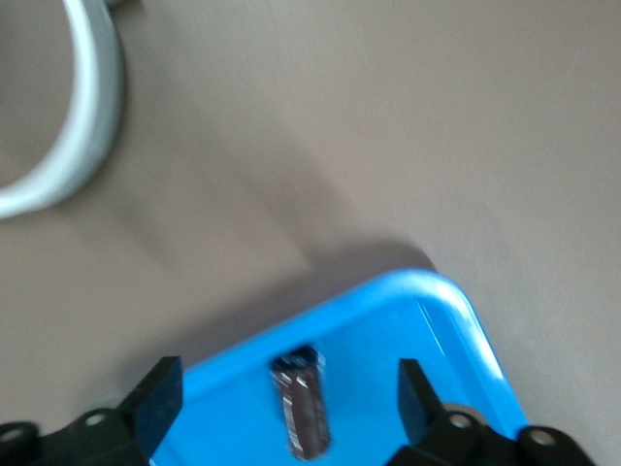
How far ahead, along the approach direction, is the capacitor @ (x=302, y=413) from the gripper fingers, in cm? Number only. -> 5.6
